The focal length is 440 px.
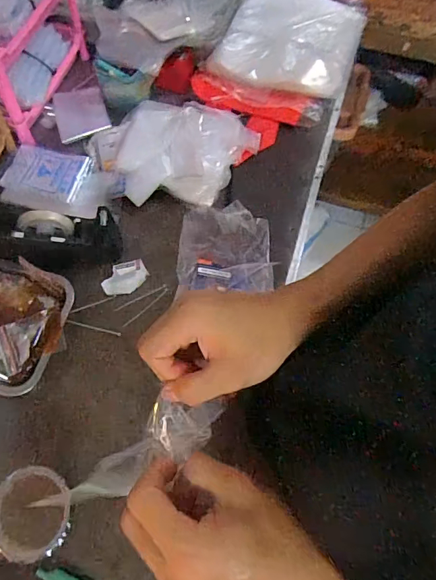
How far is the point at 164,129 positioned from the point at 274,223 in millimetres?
273

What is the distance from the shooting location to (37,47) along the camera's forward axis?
813 mm

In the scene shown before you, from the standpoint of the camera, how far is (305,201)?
84.3 centimetres

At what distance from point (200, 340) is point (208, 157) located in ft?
1.811

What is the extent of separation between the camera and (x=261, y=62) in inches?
35.82

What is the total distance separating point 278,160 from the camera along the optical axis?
33.83 inches

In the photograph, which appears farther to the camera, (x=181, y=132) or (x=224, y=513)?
(x=181, y=132)

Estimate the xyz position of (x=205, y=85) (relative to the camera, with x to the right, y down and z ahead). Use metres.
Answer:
(-0.027, -0.419, 0.856)

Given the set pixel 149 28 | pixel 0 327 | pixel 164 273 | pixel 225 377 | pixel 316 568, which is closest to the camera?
pixel 316 568

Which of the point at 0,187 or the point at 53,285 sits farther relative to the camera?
the point at 0,187

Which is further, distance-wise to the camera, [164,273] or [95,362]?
[164,273]

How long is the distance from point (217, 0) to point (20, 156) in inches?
21.88

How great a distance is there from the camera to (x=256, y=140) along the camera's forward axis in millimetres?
848

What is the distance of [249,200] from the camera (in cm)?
83.1

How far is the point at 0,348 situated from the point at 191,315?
42.9cm

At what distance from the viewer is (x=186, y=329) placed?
328 millimetres

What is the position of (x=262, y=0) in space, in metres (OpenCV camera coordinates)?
(0.101, -0.666, 0.962)

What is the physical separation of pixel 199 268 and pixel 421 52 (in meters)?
0.934

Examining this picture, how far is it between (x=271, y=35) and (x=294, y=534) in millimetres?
978

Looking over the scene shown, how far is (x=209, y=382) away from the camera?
0.334 meters

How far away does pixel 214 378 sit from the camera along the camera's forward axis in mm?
335

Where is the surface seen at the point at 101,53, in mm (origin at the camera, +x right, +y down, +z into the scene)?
(-228, -462, 792)

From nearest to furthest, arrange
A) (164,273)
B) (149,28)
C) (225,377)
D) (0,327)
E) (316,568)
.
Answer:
(316,568)
(225,377)
(0,327)
(164,273)
(149,28)
